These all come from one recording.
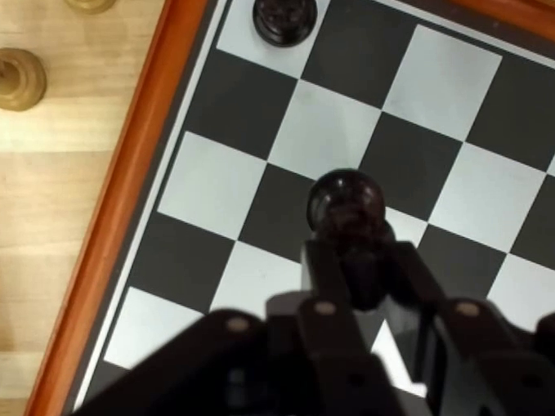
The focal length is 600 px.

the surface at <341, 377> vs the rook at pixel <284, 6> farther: rook at pixel <284, 6>
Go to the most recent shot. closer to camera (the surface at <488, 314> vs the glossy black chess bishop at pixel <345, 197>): surface at <488, 314>
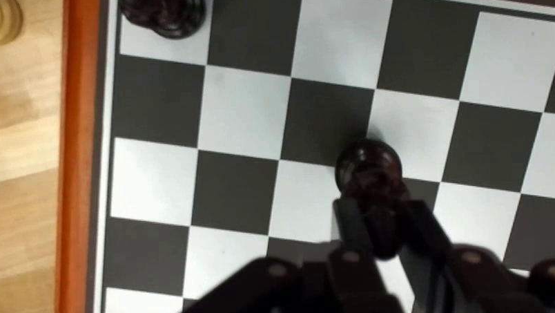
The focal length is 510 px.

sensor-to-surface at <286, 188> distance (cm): 25
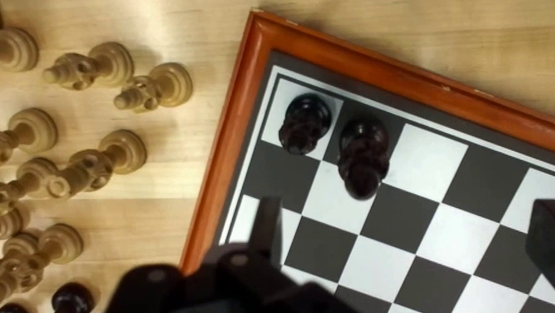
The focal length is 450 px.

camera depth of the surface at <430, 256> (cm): 29
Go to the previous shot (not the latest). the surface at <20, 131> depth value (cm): 27
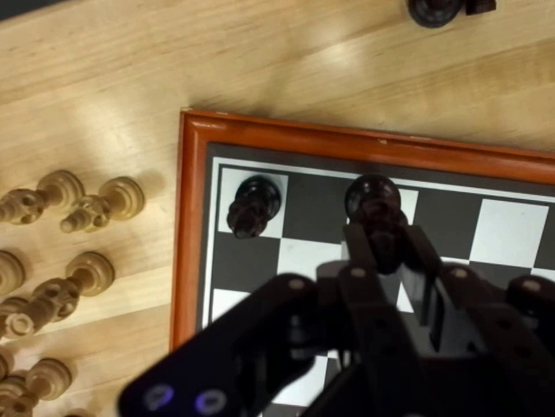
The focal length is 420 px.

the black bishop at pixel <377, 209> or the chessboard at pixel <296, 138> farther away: chessboard
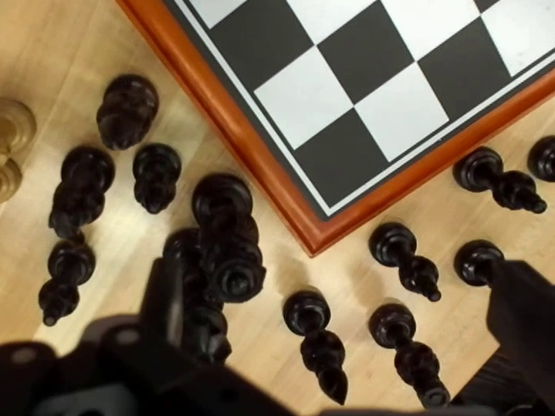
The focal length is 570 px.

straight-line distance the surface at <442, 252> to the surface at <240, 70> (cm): 18
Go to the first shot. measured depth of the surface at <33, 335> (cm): 31
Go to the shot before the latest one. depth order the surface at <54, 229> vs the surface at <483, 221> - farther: surface at <54, 229>
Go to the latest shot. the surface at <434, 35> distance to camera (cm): 31
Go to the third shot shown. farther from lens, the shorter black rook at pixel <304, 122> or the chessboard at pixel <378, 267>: chessboard
